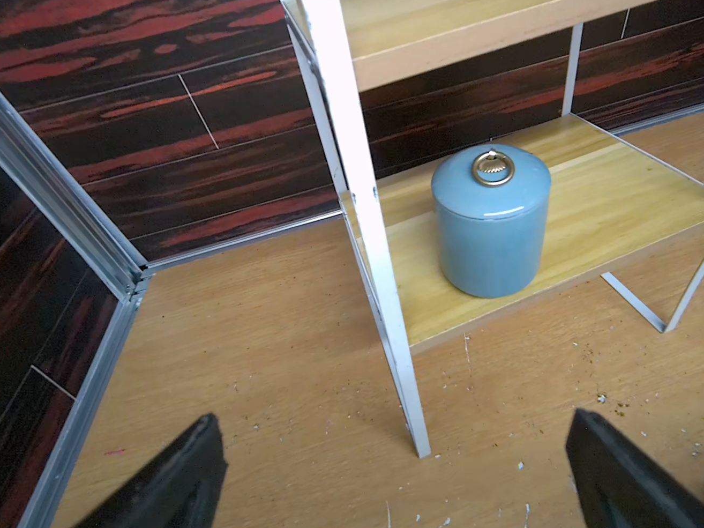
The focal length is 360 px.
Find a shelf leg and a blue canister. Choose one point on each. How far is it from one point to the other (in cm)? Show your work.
Shelf leg: pixel (320, 46), depth ≈ 12.1 cm
Blue canister: pixel (491, 185), depth ≈ 21.0 cm
Offset across the image ≈ 8.9 cm
Depth offset = 21.0 - 12.1 = 8.9 cm
Distance = sqrt(offset across the image^2 + depth offset^2) = sqrt(8.9^2 + 8.9^2) = 12.6 cm
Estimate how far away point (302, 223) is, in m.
0.64
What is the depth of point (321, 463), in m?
0.35
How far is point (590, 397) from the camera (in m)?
0.35
